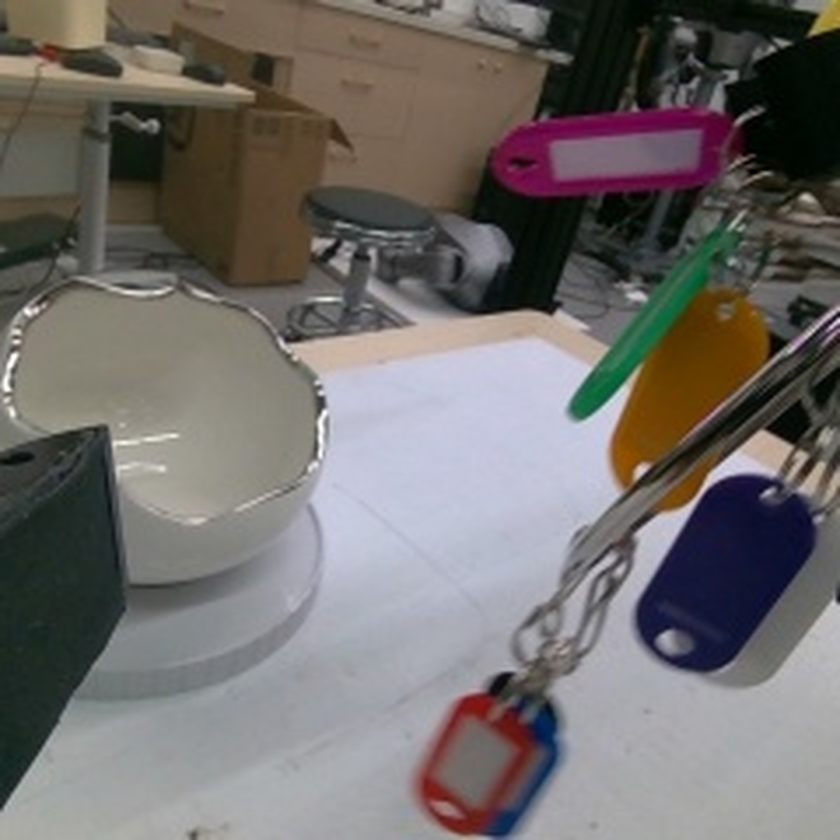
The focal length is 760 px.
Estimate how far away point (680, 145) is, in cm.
15.3
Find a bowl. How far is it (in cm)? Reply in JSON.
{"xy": [173, 428], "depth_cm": 36.1}
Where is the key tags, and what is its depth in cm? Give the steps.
Pixel: (617, 155)
Edge pixels: (609, 113), (615, 190)
Size in pixels = sqrt((615 - 609)**2 + (190 - 113)**2) = 77 px
Actual size ~ 1.5 cm
Distance = focal length * actual size / size in pixels = 760 * 1.5 / 77 = 14.8 cm
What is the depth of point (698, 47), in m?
3.335
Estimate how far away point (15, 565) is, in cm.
6.5
